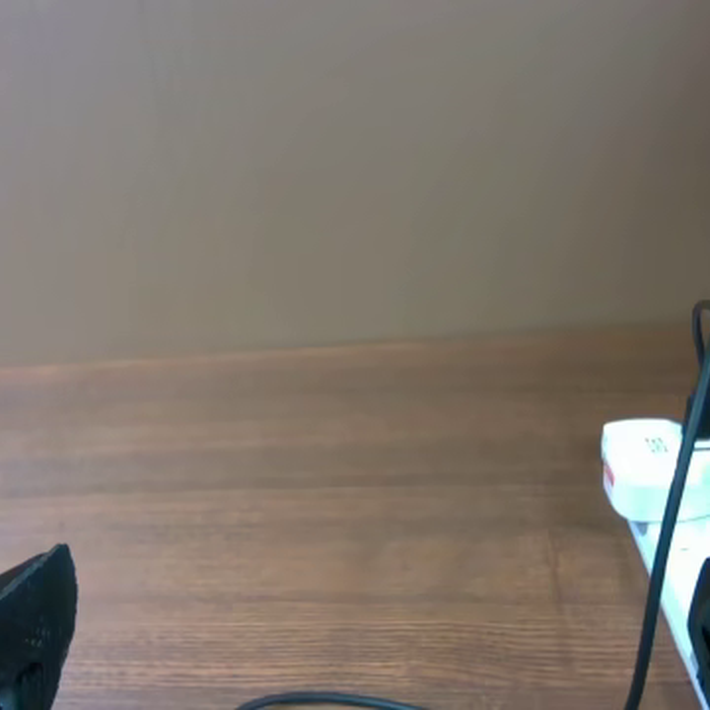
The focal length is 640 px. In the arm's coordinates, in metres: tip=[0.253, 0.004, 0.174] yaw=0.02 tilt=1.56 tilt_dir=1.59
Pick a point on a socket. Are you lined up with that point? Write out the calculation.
Socket: pixel (687, 496)
Where the gripper would land if lowered straight down: below the image
Error right in the image ≈ 0.142 m
Error up in the image ≈ 0.193 m
Image right, in the arm's axes = (cos(yaw), sin(yaw)) = (cos(0.02), sin(0.02)) = (1.000, 0.020)
Image up, in the arm's axes = (-sin(yaw), cos(yaw)) = (-0.020, 1.000)
Move = error right × image right + error up × image up = 0.142 × (1.000, 0.020) + 0.193 × (-0.020, 1.000) = (0.138, 0.196) m
Target = tip + move = (0.253, 0.004) + (0.138, 0.196) = (0.391, 0.200) m
Length of the move = √(0.138² + 0.196²) = 0.240 m
Lined up (within 0.02 m)? 0.240 ≥ 0.02, so no
